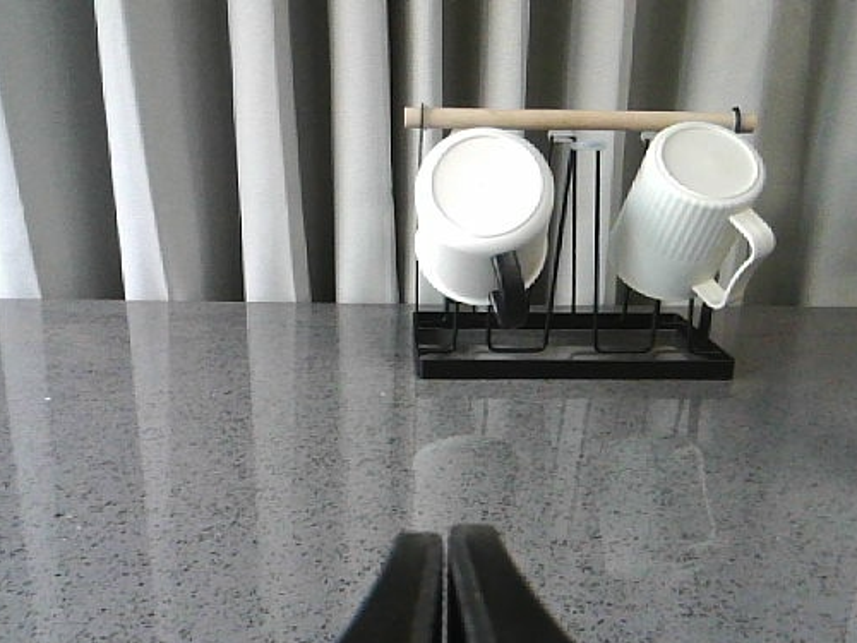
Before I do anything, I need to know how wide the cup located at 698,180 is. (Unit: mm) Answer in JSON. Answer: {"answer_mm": 99}
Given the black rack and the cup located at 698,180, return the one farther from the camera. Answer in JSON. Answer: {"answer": "black rack"}
